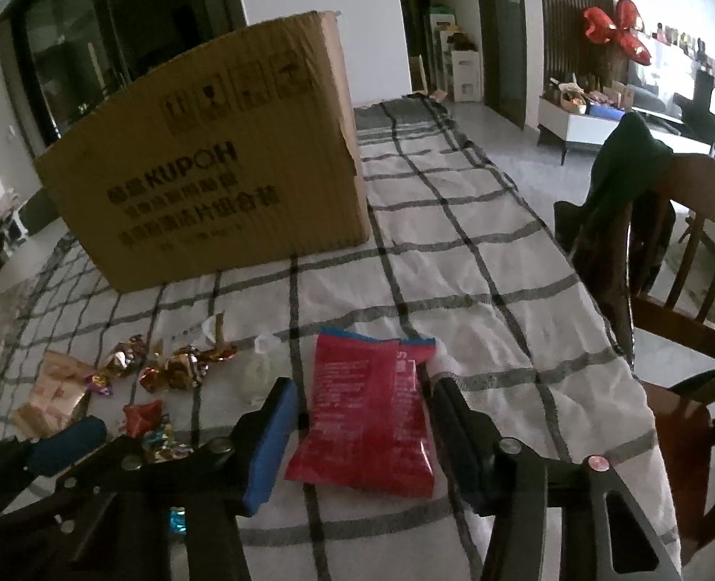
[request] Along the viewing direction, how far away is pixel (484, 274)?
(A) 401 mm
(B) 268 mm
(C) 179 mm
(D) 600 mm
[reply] C
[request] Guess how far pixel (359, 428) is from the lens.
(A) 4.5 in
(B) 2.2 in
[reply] A
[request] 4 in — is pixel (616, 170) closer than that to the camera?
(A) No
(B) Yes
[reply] A
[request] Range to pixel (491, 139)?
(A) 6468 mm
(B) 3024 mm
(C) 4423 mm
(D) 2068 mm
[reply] D
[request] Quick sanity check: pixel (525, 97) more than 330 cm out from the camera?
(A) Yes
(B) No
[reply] B
